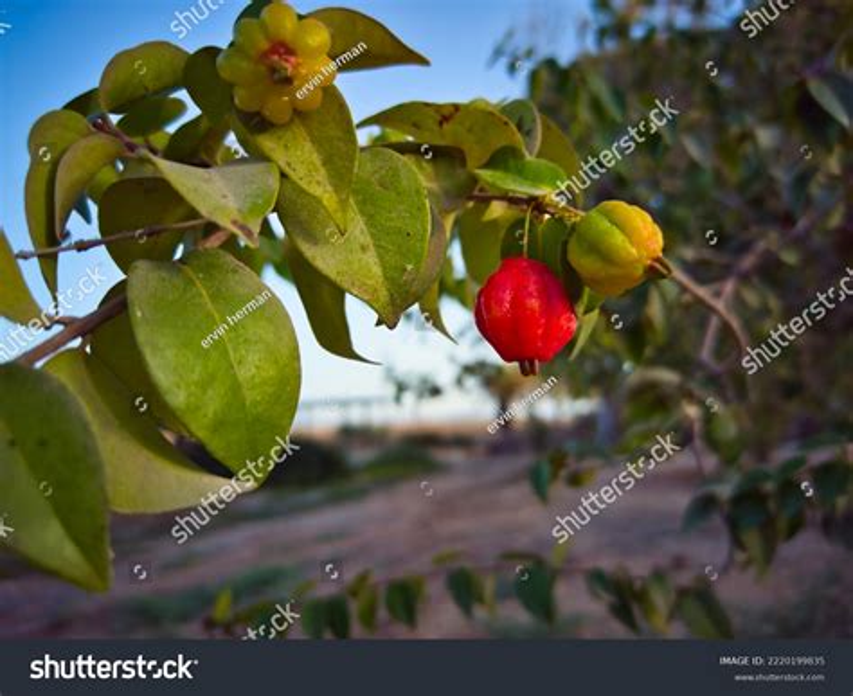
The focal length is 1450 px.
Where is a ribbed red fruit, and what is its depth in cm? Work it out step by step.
Position in the image: (524, 313)
Edges: (506, 259), (535, 373)
Size in pixels = √((535 - 506)² + (373 - 259)²) = 118 px
Real size ≈ 2.6 cm
Distance from the camera = focal length · real size / size in pixels = 1450 · 2.6 / 118 = 31.9 cm
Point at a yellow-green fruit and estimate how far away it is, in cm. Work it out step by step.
Position in the image: (614, 247)
Edges: (583, 283), (646, 213)
Size in pixels = √((646 - 583)² + (283 - 213)²) = 94 px
Real size ≈ 2.0 cm
Distance from the camera = focal length · real size / size in pixels = 1450 · 2.0 / 94 = 30.9 cm
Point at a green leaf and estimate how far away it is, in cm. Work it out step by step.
Position in the image: (231, 358)
Edges: (171, 263), (270, 466)
Size in pixels = √((270 - 171)² + (466 - 263)²) = 226 px
Real size ≈ 4.4 cm
Distance from the camera = focal length · real size / size in pixels = 1450 · 4.4 / 226 = 28.2 cm
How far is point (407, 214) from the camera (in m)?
0.30
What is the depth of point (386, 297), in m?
0.30
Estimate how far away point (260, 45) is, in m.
0.30
